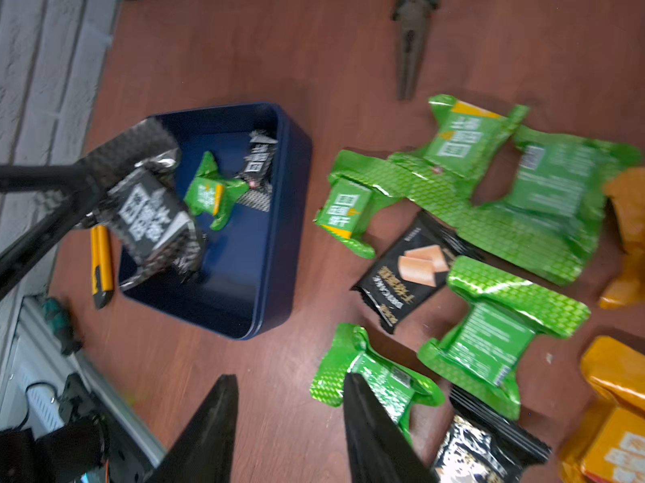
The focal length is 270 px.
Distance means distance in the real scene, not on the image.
The distance from pixel (x=490, y=247) to pixel (x=181, y=392) is 34.3cm.
Pixel (x=303, y=223) lies at a distance from pixel (x=371, y=190) of about 7.2cm.
From pixel (x=394, y=93) to pixel (x=265, y=263) it is 16.9cm.
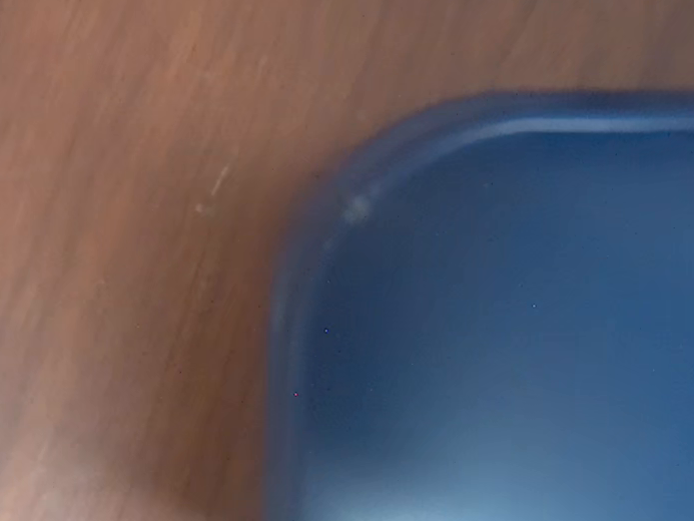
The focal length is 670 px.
The distance from pixel (x=561, y=10) to pixel (x=549, y=98) is 1.5cm.
Pixel (x=121, y=65) lies at a distance from pixel (x=61, y=156) of about 1.8cm.
From pixel (x=87, y=496) to pixel (x=182, y=323) it is 3.6cm.
